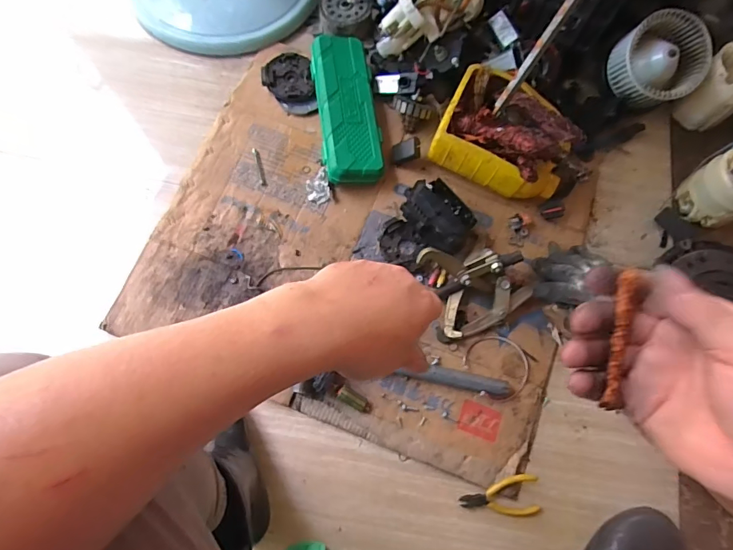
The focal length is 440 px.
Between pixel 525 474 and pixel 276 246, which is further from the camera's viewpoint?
pixel 276 246

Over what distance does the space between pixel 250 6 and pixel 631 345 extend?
95.3cm

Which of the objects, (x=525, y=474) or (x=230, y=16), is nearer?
(x=525, y=474)

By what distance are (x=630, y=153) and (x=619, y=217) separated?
0.474ft

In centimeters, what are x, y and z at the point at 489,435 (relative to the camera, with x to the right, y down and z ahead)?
(18.9, 24.8, 68.1)

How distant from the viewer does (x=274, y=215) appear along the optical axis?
2.535 ft

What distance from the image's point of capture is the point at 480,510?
65.0 cm

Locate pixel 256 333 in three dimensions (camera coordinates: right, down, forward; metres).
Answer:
(-0.057, 0.030, 0.227)

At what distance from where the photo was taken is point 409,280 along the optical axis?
11.76 inches

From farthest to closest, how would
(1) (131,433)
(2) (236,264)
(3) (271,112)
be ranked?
(3) (271,112) → (2) (236,264) → (1) (131,433)

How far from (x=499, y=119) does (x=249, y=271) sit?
0.48 meters

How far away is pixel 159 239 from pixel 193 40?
387 millimetres

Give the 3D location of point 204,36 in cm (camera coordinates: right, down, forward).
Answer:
(-30.0, -44.3, 82.1)

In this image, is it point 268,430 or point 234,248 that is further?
point 234,248

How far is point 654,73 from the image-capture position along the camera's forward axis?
0.78 meters

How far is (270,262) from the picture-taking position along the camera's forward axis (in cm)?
75.3

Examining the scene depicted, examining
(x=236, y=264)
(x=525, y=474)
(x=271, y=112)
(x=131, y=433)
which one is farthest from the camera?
(x=271, y=112)

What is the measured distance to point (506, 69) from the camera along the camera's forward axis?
0.77 metres

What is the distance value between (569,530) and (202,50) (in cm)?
104.8

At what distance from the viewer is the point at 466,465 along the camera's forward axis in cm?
66.5

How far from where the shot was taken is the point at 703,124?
835mm

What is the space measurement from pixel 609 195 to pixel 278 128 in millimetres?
623

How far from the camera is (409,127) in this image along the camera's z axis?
833mm
